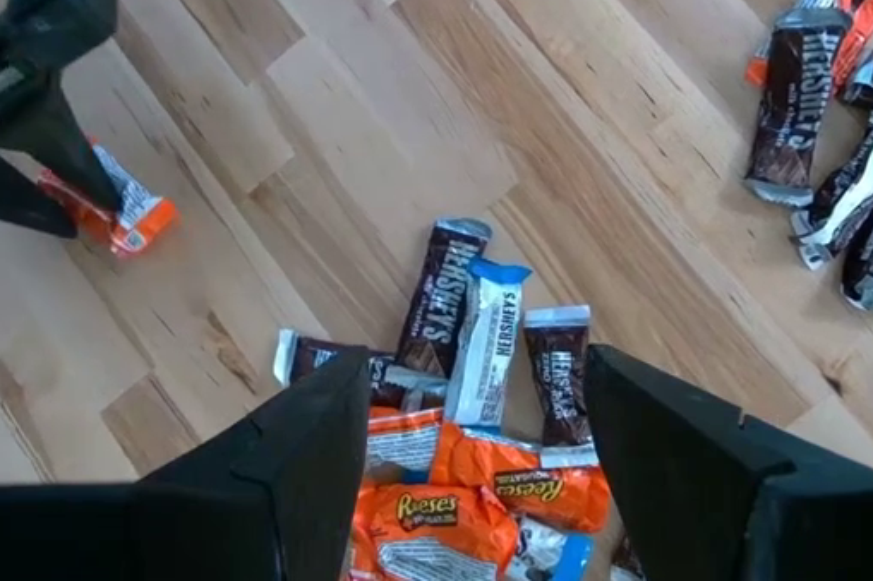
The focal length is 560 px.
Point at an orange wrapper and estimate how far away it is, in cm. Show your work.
Location: (481, 460)
Edge pixels: (512, 509), (533, 446)
Apparent span = √((533 − 512)² + (509 − 446)²) = 66 px
Real span ≈ 3.0 cm
Depth = focal length × real span / apparent span = 560 × 3.0 / 66 = 25.5 cm
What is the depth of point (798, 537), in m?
0.053
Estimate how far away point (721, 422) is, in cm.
7.3
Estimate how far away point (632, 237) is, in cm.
27.5
